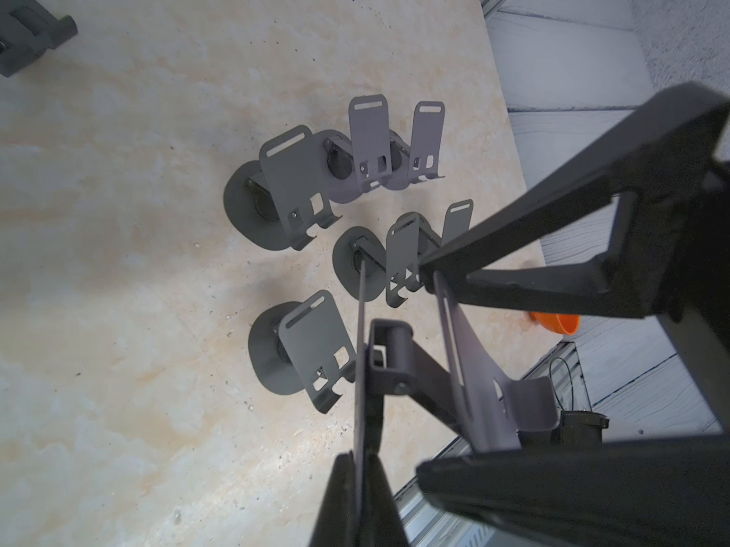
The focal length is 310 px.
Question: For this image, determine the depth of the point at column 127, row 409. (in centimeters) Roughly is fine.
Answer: 21 cm

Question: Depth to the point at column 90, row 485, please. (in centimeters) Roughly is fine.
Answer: 19 cm

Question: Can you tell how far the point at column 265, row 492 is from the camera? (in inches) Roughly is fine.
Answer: 10 in

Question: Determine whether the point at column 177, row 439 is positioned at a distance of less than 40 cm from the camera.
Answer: yes

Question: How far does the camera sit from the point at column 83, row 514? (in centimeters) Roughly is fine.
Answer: 18 cm

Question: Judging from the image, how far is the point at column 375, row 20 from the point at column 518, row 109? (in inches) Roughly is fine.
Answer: 16 in

